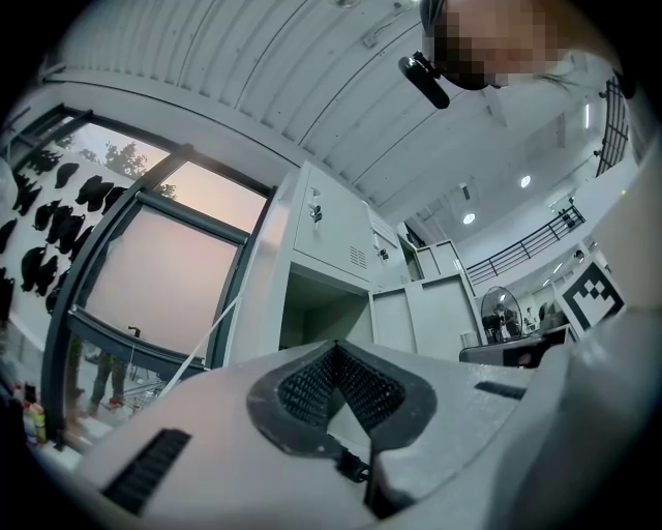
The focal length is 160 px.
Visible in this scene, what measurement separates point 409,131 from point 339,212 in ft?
4.96

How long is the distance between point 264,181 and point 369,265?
141.8 centimetres

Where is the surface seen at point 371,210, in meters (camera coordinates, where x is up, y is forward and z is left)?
(0.271, 0.753, -0.201)

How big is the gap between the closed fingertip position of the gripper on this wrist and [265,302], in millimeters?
187

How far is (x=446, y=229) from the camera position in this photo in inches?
207.92

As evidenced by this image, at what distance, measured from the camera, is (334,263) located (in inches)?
15.57

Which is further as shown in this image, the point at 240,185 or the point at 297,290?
the point at 240,185

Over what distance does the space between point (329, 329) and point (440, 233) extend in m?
6.69

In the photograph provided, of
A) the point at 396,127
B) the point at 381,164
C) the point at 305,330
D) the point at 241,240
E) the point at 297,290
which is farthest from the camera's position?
the point at 381,164

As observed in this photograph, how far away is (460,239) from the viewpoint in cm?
569.4

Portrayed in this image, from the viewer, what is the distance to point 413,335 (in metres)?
0.33

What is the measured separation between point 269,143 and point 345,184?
90.3cm

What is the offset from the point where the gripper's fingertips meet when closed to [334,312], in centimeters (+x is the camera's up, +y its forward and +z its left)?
(-12.2, 44.7, -0.2)

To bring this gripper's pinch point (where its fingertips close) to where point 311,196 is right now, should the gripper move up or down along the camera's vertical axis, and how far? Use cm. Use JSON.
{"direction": "up", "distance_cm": 26.9}

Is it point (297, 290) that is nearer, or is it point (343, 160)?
point (297, 290)

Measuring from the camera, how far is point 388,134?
4.054 ft

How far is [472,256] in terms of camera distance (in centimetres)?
489.6

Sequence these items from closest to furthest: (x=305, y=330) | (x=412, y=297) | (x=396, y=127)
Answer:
(x=412, y=297) < (x=305, y=330) < (x=396, y=127)

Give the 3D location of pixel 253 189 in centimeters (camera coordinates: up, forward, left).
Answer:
(72.7, 135.0, 76.1)

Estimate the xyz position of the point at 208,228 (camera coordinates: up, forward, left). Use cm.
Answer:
(23.9, 86.3, 81.6)

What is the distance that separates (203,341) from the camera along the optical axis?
44.1 cm

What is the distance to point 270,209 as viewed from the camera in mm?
1179

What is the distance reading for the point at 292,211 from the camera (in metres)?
0.38

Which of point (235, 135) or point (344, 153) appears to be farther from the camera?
point (344, 153)

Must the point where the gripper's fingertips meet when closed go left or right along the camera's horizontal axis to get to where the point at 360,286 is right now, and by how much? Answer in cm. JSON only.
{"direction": "right", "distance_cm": 7.0}

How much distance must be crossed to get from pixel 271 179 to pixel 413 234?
5.02 m

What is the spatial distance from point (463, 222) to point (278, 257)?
7168mm
